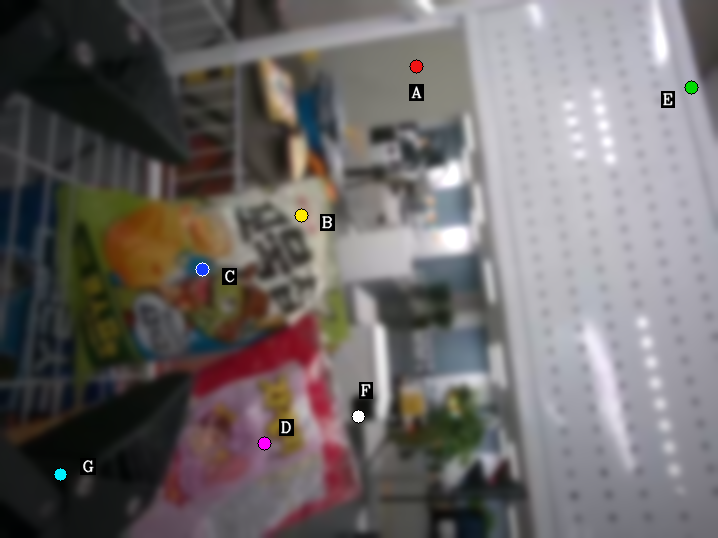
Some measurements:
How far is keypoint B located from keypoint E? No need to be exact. 37 centimetres
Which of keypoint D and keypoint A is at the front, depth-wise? keypoint D
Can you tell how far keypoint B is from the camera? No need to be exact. 42 centimetres
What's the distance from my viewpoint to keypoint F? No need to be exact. 326 centimetres
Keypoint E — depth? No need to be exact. 39 centimetres
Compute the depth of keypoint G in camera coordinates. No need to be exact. 10 centimetres
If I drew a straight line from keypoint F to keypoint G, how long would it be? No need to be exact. 333 centimetres
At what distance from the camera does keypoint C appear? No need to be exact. 36 centimetres
